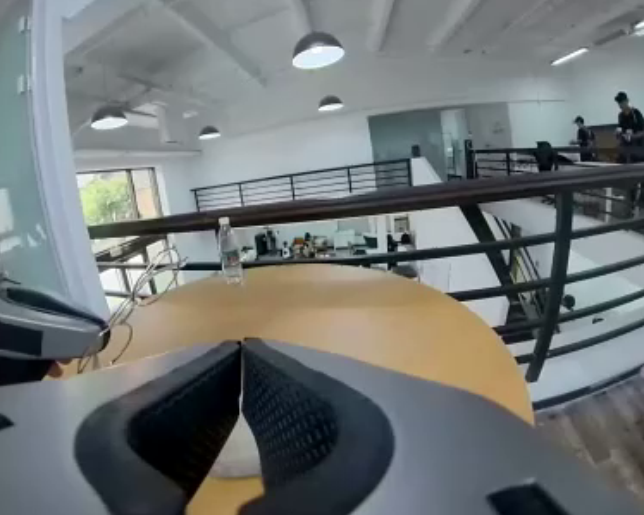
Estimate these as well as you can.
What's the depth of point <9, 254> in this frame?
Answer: Measured from the camera, point <9, 254> is 73.2 cm away.
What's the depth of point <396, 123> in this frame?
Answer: Measured from the camera, point <396, 123> is 570.3 cm away.
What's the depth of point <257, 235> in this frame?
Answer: Measured from the camera, point <257, 235> is 683.6 cm away.
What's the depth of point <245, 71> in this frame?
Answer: Measured from the camera, point <245, 71> is 402.5 cm away.
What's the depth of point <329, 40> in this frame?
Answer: Measured from the camera, point <329, 40> is 188.4 cm away.
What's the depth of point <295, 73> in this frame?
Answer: Measured from the camera, point <295, 73> is 509.0 cm away.
